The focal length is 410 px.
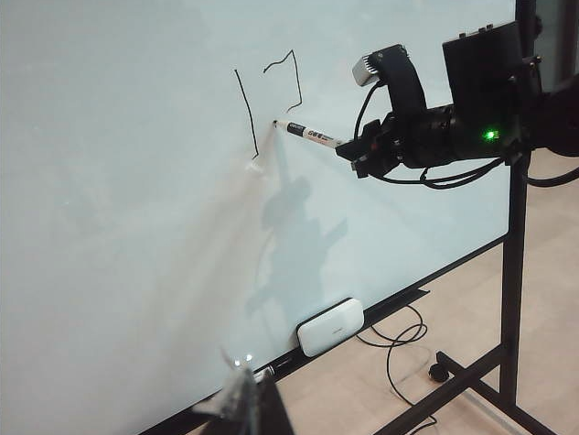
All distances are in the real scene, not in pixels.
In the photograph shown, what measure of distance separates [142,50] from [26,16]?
116 millimetres

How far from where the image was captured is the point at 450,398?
1011mm

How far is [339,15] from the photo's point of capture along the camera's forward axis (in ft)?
1.930

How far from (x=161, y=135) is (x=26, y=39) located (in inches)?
6.49

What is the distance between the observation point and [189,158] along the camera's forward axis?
551 mm

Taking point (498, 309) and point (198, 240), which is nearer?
point (198, 240)

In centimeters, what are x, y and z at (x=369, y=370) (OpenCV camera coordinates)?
(30.0, 56.9, 154.3)

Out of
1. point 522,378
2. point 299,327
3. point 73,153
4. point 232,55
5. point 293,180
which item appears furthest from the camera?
point 522,378

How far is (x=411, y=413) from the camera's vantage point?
0.966 meters

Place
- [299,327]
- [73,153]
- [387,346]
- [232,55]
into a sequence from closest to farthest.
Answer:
[73,153]
[232,55]
[299,327]
[387,346]

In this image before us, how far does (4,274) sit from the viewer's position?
491 millimetres

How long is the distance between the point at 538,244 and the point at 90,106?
2110mm

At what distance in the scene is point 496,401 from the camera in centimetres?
122.3

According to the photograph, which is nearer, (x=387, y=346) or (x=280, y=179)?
(x=280, y=179)

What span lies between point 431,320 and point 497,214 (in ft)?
3.036

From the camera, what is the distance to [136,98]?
0.501 m

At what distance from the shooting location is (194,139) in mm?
546

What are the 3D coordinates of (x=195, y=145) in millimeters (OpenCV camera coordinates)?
(-124, -95, 549)

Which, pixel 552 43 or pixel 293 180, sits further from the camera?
pixel 552 43

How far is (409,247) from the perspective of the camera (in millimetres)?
797

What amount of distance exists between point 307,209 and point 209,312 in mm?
221

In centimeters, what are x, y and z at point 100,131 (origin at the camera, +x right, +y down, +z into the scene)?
(-22.2, -10.1, 49.4)

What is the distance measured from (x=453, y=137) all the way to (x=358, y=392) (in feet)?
4.223
